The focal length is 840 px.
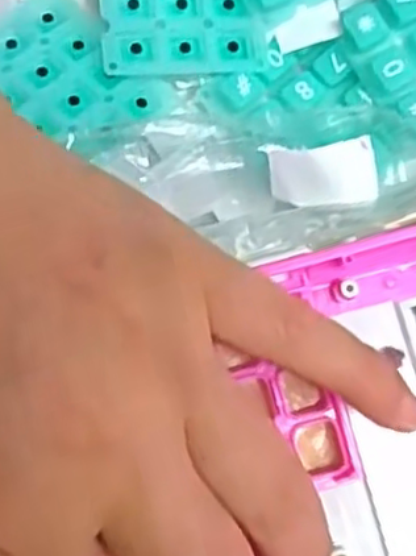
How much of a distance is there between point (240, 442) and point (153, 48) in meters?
0.128

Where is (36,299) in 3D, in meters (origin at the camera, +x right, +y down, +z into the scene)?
(-0.033, 0.004, 0.166)

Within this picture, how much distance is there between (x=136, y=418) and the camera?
0.169 metres

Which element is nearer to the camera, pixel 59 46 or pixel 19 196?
pixel 19 196

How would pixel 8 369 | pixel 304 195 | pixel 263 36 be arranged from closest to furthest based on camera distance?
pixel 8 369, pixel 304 195, pixel 263 36

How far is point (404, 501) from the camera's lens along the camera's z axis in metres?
0.229

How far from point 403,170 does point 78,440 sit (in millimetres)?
141

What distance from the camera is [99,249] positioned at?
175 millimetres

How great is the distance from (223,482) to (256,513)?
0.012m

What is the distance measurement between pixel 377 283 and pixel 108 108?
0.095 meters

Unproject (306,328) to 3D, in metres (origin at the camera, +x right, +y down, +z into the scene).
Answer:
(0.022, 0.011, 0.192)

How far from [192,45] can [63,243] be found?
0.106m

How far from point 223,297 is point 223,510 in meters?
0.044

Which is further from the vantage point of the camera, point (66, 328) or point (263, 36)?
point (263, 36)

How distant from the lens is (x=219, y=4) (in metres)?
0.256

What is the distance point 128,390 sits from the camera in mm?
169

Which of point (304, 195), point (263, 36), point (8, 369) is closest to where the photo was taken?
point (8, 369)

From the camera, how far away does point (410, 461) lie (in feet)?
0.755

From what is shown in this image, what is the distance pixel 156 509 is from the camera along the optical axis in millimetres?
170

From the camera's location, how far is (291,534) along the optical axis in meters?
0.191

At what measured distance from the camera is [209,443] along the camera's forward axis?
0.176m

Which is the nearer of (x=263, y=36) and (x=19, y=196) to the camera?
(x=19, y=196)

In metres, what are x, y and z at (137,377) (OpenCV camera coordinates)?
(-0.014, 0.019, 0.171)
